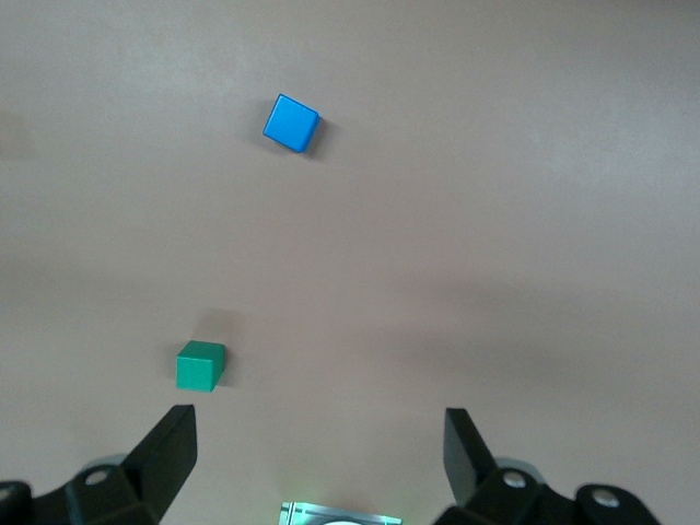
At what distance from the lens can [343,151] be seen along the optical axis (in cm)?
53.8

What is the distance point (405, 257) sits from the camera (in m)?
0.572

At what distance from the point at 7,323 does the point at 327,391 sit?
1.525ft

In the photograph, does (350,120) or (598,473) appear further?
(598,473)

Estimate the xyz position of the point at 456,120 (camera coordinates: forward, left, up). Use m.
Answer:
(0.529, -0.130, 0.180)

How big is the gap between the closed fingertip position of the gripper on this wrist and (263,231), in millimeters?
426

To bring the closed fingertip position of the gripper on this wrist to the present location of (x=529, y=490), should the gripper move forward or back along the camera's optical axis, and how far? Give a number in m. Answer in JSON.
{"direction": "back", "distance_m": 0.063}

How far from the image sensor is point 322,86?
51.9cm

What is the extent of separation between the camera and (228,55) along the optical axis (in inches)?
20.04

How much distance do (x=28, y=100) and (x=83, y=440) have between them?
489 mm

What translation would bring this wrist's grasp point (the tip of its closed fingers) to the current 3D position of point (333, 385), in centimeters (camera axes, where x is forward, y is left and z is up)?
(45.6, 1.8, -11.8)

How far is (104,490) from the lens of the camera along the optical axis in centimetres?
10.1

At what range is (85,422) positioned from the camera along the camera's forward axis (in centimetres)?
63.4

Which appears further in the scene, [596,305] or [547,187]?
[596,305]

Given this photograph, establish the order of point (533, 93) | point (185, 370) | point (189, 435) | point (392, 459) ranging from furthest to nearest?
point (392, 459)
point (185, 370)
point (533, 93)
point (189, 435)

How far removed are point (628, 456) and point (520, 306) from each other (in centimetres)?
31.5

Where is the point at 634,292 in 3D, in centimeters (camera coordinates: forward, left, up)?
(58.5, -39.4, -4.0)

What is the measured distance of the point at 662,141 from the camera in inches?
21.08

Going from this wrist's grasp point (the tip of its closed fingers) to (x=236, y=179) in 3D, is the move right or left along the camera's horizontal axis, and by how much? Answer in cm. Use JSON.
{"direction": "left", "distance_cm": 13.9}

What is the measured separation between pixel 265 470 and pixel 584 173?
0.630m

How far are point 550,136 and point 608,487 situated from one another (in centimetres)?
52.0

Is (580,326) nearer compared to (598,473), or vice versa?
(580,326)

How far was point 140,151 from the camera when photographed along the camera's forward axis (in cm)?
53.6

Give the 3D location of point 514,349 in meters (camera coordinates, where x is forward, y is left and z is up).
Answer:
(0.607, -0.233, -0.123)

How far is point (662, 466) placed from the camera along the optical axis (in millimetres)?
655

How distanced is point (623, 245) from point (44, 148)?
30.39 inches

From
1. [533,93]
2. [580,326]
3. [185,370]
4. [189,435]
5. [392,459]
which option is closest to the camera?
[189,435]
